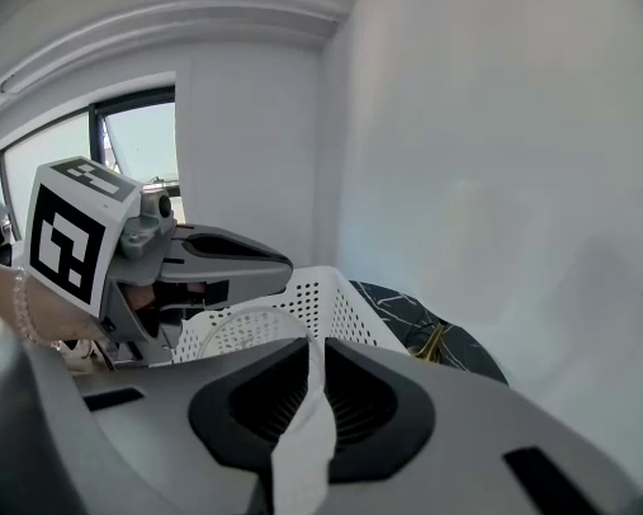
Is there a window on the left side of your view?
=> Yes, there is a window.
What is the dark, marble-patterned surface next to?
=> It is next to the white wall on the right.
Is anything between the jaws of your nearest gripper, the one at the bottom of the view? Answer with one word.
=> Yes
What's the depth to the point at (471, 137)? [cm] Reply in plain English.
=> Close to 35.3 cm.
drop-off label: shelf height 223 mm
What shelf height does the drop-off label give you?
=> The label gives a shelf height of 223 mm.
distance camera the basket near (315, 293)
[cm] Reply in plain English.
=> About 33.6 cm from the camera.
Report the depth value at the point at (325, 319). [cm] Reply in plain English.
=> It's about 36.2 cm away.
